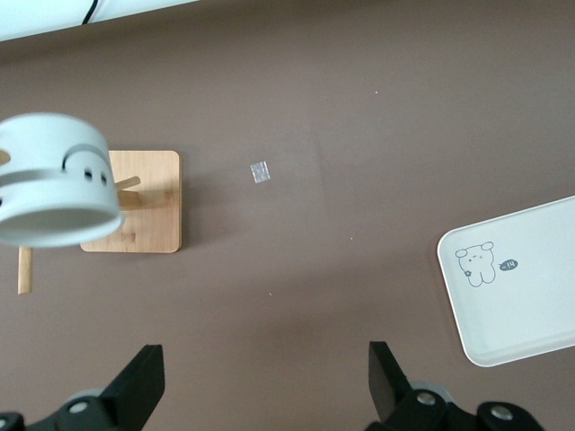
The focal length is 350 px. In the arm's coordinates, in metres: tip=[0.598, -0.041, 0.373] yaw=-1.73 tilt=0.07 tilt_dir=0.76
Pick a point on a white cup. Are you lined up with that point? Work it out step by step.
White cup: pixel (58, 197)
Going straight down, the gripper lands at: (297, 247)
Error right in the image ≈ -0.168 m
Error up in the image ≈ 0.076 m
Image right, in the arm's axes = (cos(yaw), sin(yaw)) = (cos(-1.73), sin(-1.73)) = (-0.159, -0.987)
Image up, in the arm's axes = (-sin(yaw), cos(yaw)) = (0.987, -0.159)
Move = error right · image right + error up · image up = -0.168 · (-0.159, -0.987) + 0.076 · (0.987, -0.159) = (0.102, 0.154) m
Target = tip + move = (0.598, -0.041) + (0.102, 0.154) = (0.700, 0.113) m
Length of the move = √(0.102² + 0.154²) = 0.185 m
Lined up (within 0.02 m)? 0.185 ≥ 0.02, so no
